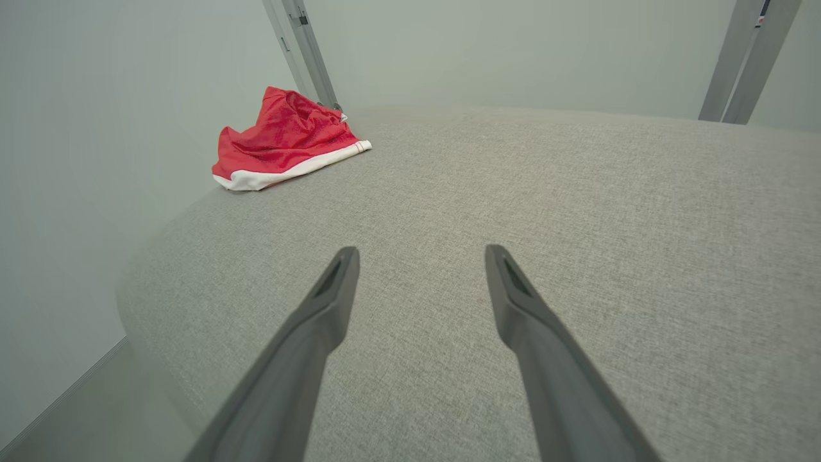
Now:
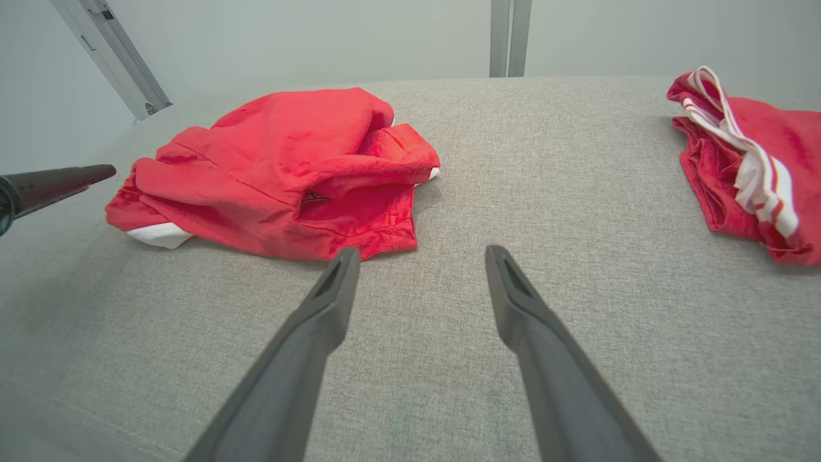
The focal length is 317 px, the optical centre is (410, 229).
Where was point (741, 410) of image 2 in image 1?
out of view
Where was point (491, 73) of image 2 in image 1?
[699, 117]
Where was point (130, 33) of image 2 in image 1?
[318, 38]
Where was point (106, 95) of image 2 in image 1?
hidden
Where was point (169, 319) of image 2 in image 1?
[343, 379]
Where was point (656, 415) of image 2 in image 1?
out of view
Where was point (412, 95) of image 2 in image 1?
[640, 144]
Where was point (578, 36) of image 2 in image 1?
out of view
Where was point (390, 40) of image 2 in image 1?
[578, 65]
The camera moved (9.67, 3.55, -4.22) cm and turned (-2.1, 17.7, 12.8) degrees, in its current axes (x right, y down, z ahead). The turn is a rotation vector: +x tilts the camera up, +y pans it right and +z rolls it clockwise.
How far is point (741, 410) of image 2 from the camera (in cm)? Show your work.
Same point in image 1: out of view, so can't triangulate
Depth ~ 14.3 cm
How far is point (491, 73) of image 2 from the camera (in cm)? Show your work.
Same point in image 1: (699, 117)
Lens distortion: too large to triangulate
Depth ~ 70.1 cm
